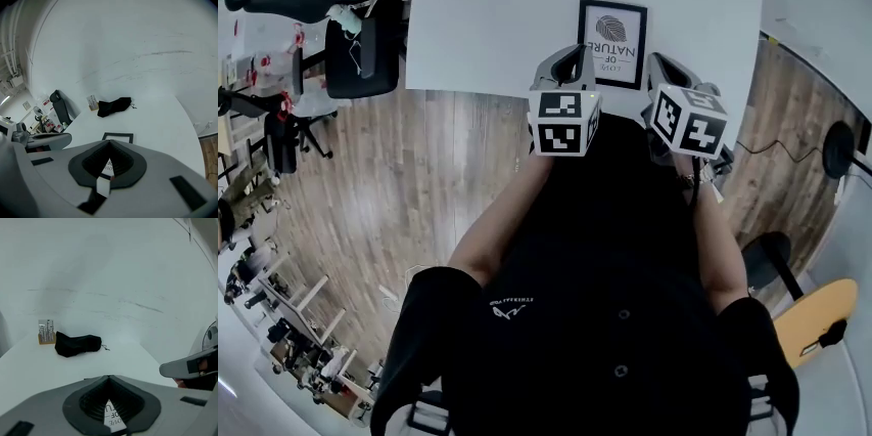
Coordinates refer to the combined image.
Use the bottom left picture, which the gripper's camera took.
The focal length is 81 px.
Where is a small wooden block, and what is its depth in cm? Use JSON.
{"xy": [45, 339], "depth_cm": 42.9}
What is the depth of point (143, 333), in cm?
65.1
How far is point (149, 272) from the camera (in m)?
0.457
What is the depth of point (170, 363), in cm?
11.3
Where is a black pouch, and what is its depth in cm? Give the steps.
Position in the image: (76, 344)
Endpoints: (55, 344), (100, 348)
Apparent span = sqrt((100 - 55)^2 + (348 - 344)^2) = 45 px
Physical span ≈ 26.4 cm
Depth = focal length * physical span / apparent span = 81 * 26.4 / 45 = 47.5 cm
